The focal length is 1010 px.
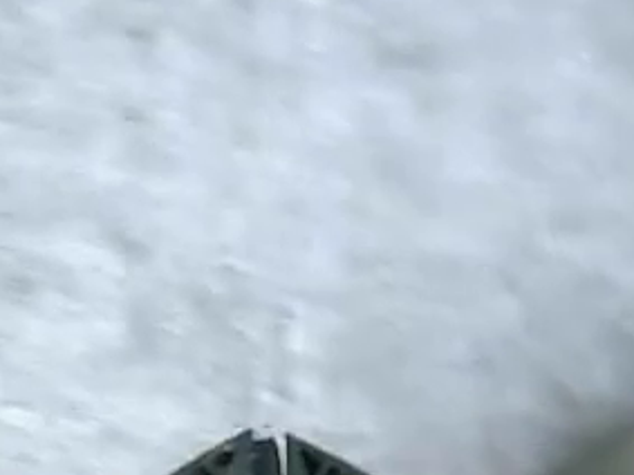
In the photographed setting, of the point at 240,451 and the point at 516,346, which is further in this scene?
the point at 516,346

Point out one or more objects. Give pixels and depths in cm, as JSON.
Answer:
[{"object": "table", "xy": [334, 70], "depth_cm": 21.8}]

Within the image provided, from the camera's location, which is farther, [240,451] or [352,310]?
[352,310]

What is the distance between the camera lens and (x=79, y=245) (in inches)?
9.10

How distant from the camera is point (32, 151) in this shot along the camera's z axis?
225mm

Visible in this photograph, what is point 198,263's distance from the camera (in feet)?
0.760

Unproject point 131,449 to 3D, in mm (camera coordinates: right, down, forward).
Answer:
(-45, 52, 247)

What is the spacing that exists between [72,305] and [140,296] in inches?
0.62

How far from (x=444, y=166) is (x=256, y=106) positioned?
0.043 m

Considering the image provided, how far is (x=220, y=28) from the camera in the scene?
215 millimetres

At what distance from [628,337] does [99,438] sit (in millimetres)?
129

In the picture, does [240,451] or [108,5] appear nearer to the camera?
[240,451]

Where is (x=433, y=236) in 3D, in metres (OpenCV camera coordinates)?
(0.026, 0.000, 0.228)

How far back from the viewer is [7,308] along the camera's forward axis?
0.237 metres

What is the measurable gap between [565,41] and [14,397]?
5.90 inches

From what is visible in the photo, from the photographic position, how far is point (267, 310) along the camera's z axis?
235 millimetres

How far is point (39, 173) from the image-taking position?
0.742ft

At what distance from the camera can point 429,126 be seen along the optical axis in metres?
0.221
